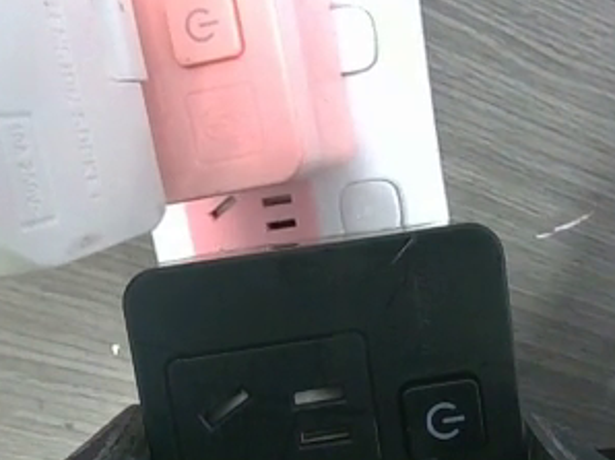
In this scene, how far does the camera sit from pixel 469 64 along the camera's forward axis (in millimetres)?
272

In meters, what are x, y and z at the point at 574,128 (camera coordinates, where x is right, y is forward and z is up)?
(0.094, 0.284, 0.035)

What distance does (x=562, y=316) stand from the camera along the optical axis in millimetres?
293

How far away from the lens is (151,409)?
0.402 ft

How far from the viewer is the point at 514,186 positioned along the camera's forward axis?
282 mm

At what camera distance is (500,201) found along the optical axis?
0.281 m

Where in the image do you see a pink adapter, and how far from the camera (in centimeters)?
(211,40), 13.6 centimeters

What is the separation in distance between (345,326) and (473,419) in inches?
0.97

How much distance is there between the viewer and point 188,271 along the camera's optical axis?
0.401ft

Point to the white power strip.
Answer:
(374, 40)

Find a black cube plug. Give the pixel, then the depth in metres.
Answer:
(335, 419), 0.121 metres

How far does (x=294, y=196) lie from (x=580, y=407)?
0.187 metres

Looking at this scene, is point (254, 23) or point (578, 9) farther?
point (578, 9)

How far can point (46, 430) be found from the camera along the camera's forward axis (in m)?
0.258

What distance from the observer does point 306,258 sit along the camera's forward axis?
4.79 inches

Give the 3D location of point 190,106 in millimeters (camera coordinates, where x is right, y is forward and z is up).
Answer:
(-19, 138, 20)

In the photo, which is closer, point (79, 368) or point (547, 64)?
point (79, 368)

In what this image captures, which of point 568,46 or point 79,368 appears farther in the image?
point 568,46

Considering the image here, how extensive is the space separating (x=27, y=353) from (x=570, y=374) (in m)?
0.191

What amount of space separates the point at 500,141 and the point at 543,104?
2.0cm
